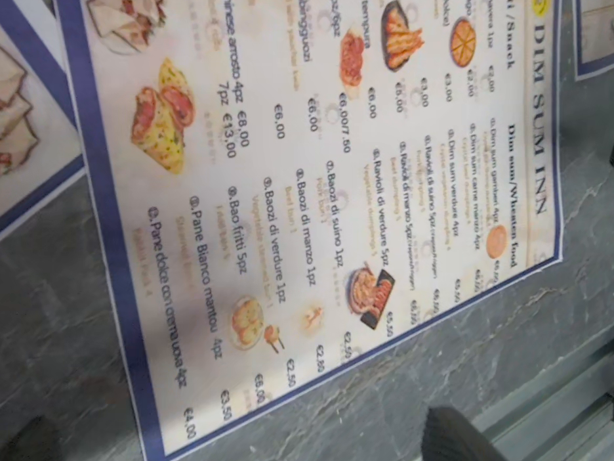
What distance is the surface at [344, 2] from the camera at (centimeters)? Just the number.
13.7
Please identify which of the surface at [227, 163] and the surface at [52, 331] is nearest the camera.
surface at [52, 331]
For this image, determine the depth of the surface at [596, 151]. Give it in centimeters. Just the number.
24.4
